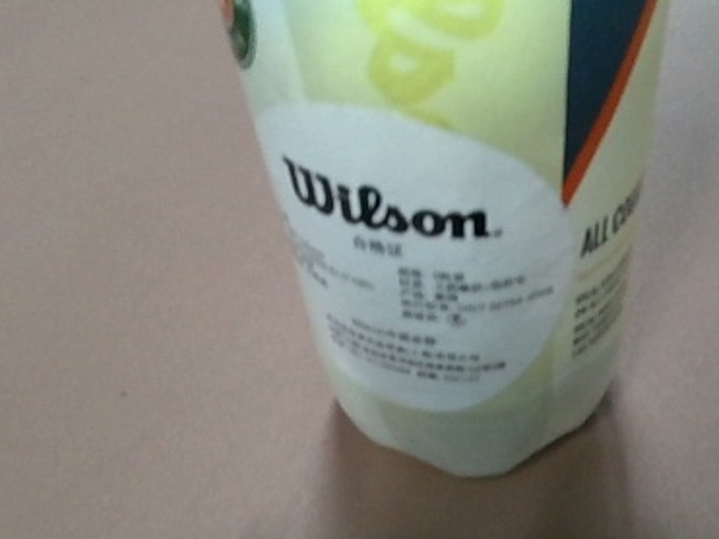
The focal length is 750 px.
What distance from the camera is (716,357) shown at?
0.191 m

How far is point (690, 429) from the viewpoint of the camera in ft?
0.579

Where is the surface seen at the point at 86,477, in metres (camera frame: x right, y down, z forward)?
(-0.068, 0.053, 0.196)

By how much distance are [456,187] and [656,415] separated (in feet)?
0.335

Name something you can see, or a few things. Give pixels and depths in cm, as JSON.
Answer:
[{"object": "can", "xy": [460, 165], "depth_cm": 11.2}, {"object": "ball", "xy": [413, 10], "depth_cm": 9.7}]

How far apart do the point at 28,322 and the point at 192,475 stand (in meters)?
0.085

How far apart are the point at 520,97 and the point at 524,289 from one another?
0.039 meters

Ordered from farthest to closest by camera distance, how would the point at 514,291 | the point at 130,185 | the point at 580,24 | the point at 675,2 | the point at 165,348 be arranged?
1. the point at 675,2
2. the point at 130,185
3. the point at 165,348
4. the point at 514,291
5. the point at 580,24

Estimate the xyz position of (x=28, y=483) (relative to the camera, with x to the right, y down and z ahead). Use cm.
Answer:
(-8.3, 5.4, 19.7)

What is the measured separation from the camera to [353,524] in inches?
6.84

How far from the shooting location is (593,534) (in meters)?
0.161

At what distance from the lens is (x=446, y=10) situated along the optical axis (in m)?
0.097

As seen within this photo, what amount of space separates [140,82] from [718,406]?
0.893 feet

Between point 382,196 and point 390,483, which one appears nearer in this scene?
point 382,196

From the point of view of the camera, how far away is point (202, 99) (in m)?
0.326

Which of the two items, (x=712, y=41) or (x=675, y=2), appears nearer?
(x=712, y=41)

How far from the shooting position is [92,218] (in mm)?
277

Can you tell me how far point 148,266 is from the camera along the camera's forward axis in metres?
0.253
